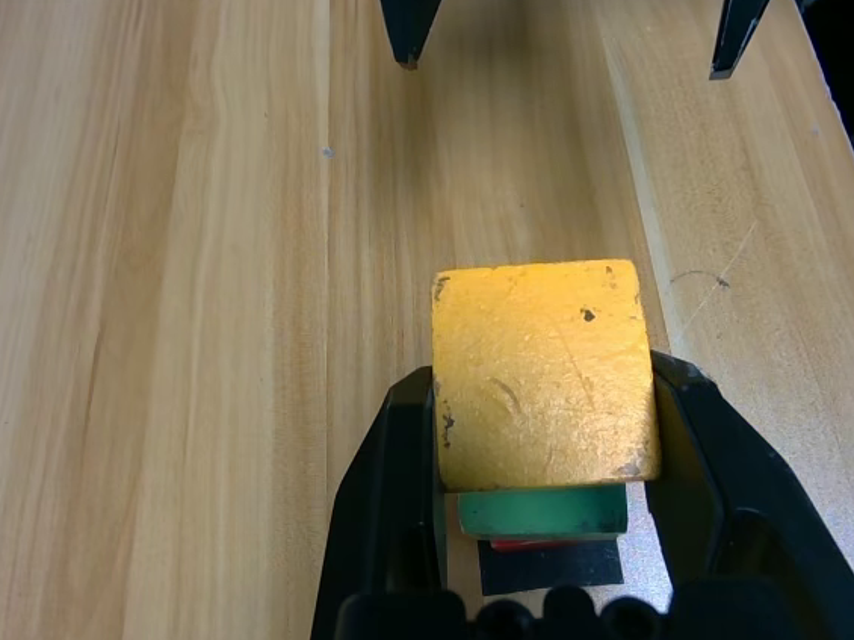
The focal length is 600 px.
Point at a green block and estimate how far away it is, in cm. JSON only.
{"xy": [585, 512], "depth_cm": 11.6}
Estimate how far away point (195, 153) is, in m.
0.28
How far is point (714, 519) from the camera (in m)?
0.09
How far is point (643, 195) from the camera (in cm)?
25.1
